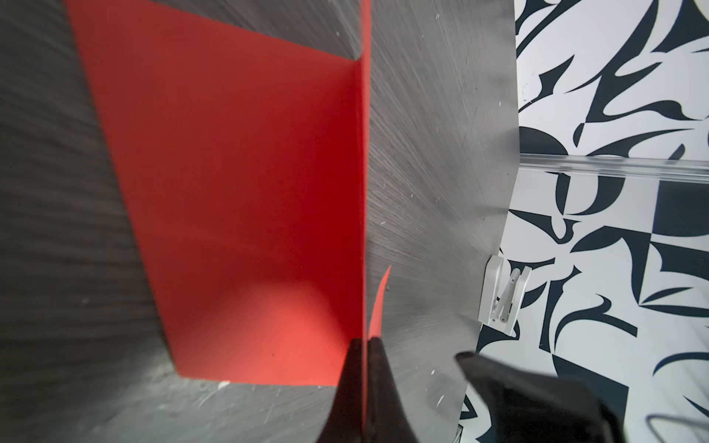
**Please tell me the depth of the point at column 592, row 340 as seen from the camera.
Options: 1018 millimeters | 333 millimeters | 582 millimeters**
582 millimeters

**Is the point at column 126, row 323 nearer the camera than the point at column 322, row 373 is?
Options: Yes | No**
Yes

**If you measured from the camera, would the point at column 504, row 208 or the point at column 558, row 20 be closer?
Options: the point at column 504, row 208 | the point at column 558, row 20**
the point at column 558, row 20

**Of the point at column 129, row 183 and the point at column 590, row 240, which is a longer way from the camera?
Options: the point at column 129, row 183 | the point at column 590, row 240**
the point at column 590, row 240

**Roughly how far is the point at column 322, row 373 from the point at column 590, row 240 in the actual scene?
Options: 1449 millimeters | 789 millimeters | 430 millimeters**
789 millimeters

